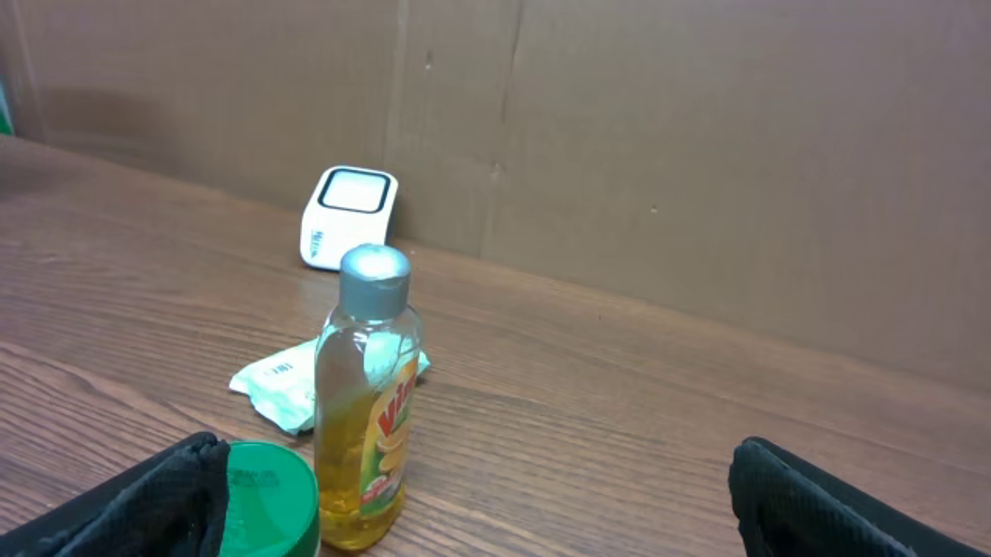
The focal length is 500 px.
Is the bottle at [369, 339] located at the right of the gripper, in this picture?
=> no
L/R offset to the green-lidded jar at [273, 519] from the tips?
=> About 8.3 centimeters left, I think.
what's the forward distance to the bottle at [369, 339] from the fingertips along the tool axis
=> The bottle at [369, 339] is 12.0 centimeters ahead.
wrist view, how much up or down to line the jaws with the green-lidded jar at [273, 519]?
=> That's 9.1 centimeters down, gripper frame.
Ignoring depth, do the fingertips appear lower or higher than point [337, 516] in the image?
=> In the image, the fingertips appear higher than point [337, 516].
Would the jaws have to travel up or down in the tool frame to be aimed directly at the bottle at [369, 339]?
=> It's down.
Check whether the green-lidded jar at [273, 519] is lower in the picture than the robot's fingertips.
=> Yes.
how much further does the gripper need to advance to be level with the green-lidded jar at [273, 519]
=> 6.1 centimeters more.
